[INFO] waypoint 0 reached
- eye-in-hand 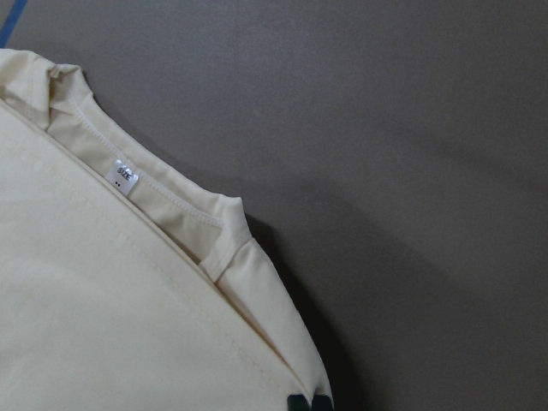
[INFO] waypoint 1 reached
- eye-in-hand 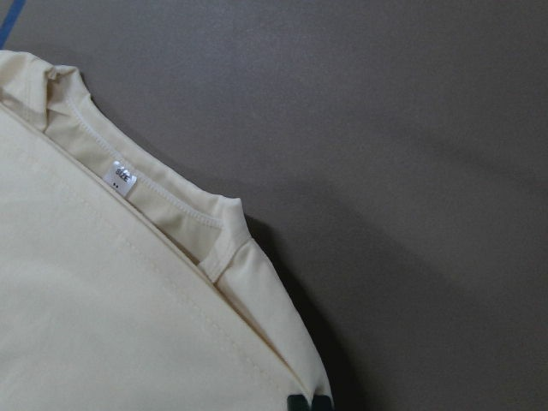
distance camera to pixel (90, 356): 21.6 centimetres.
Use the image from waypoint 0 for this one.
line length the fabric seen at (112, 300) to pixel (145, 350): 3.3 centimetres.
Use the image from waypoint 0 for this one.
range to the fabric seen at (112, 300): 21.2 centimetres.
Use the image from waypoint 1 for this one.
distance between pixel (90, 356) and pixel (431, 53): 23.4 centimetres.
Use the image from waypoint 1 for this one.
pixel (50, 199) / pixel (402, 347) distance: 21.5 centimetres.
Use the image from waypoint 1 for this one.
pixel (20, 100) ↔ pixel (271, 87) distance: 16.3 centimetres.
